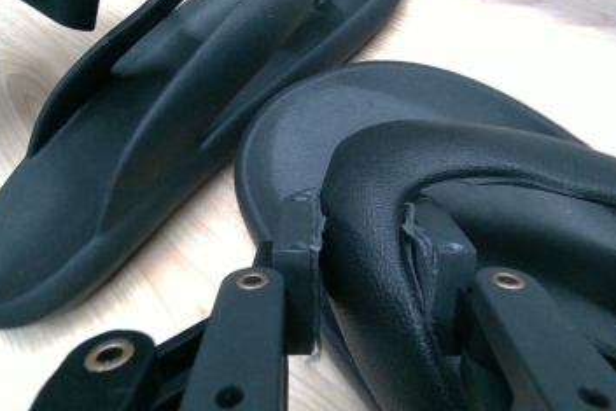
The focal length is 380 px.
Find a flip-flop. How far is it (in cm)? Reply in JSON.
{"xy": [151, 107], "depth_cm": 15.4}
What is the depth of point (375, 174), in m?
0.09
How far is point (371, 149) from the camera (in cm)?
9.8
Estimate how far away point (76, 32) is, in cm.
29.9
